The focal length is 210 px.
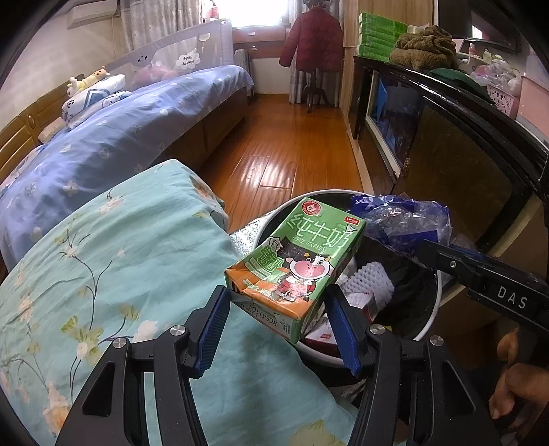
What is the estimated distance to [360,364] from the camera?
0.205 feet

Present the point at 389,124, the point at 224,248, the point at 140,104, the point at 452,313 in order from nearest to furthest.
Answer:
the point at 224,248 < the point at 452,313 < the point at 140,104 < the point at 389,124

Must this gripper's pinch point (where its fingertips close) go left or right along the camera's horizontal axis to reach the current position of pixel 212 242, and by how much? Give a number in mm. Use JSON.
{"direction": "left", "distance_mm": 59}

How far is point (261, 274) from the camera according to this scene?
0.109 metres

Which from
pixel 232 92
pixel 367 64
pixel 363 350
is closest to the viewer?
pixel 363 350

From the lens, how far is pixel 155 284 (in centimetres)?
16.0

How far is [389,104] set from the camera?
65.0 centimetres

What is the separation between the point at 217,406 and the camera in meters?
0.103

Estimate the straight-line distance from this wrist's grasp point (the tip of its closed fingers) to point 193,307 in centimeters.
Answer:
6.9

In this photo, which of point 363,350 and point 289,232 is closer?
point 363,350

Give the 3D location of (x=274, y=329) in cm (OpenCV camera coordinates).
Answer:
(-0.2, 5.0, 10.7)

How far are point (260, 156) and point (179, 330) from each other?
125.7cm

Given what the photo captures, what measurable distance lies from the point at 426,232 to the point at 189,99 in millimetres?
988

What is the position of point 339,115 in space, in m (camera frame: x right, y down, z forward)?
(0.588, -1.152, 1.748)

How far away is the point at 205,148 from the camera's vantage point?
102.0 cm

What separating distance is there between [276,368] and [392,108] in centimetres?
87.8

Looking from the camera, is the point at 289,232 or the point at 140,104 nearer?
the point at 289,232

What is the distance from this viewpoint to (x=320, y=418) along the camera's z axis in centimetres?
9.9

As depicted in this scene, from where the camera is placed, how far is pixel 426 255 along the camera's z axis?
0.136 m

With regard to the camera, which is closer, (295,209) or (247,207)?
(295,209)

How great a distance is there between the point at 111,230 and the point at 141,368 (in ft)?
0.694

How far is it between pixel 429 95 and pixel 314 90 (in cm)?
189.9

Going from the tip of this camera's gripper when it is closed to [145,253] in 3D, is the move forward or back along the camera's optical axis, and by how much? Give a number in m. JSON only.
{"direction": "forward", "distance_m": 0.050}

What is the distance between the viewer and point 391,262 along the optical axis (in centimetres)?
24.8

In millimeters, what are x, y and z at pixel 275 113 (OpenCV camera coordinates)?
(-22, -1130, 1746)

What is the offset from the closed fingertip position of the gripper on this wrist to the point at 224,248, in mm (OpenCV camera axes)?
(-46, -24, 55)

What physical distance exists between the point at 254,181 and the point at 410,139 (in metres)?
0.761
